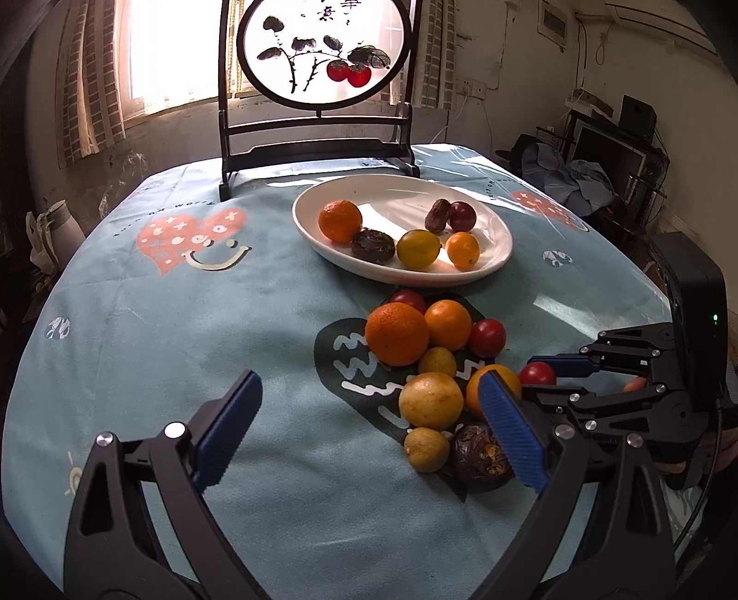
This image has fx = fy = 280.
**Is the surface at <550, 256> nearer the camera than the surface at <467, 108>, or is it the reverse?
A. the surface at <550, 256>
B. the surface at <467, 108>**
A

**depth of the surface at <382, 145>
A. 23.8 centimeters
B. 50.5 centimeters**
B

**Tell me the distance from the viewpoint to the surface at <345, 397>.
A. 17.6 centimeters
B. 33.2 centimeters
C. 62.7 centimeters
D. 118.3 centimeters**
A

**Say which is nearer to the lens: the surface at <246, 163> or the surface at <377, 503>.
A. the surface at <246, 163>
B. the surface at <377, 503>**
B

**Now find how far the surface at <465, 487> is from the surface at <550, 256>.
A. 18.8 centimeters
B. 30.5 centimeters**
B

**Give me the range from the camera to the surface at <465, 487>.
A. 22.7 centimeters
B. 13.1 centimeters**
B

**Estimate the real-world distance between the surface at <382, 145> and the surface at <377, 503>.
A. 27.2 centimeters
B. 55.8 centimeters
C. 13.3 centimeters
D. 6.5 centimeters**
B

